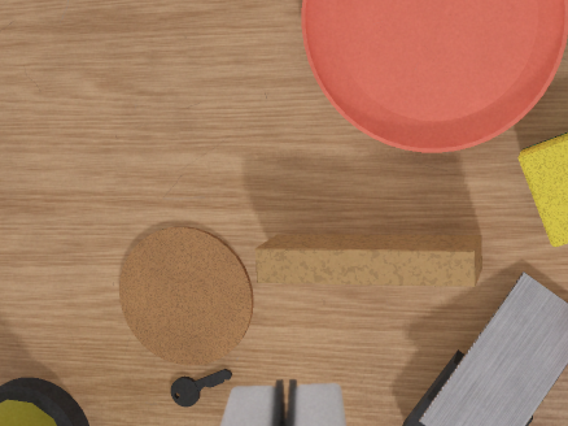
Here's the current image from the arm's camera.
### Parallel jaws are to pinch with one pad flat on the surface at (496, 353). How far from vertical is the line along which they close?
20 deg.

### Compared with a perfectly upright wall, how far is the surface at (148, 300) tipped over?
90 deg.

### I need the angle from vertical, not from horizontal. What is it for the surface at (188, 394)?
90 deg.

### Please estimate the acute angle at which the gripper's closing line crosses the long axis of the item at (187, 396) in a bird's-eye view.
15 deg.

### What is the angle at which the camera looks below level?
69 deg.

